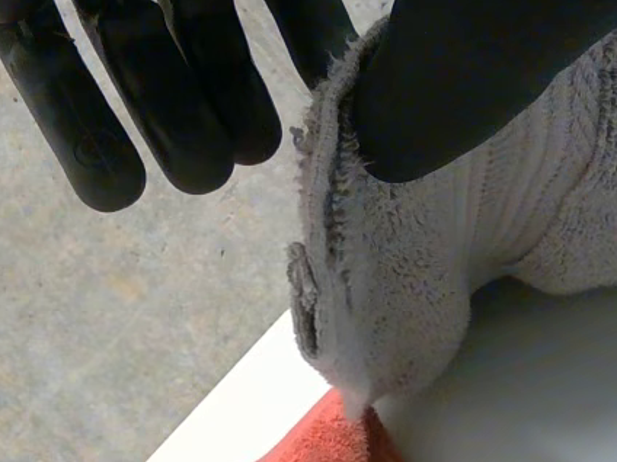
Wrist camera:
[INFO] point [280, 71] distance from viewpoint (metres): 0.648
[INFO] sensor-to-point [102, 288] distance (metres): 0.609
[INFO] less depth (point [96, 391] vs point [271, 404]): point [271, 404]
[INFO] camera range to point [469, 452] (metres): 0.289
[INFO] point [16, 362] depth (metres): 0.590
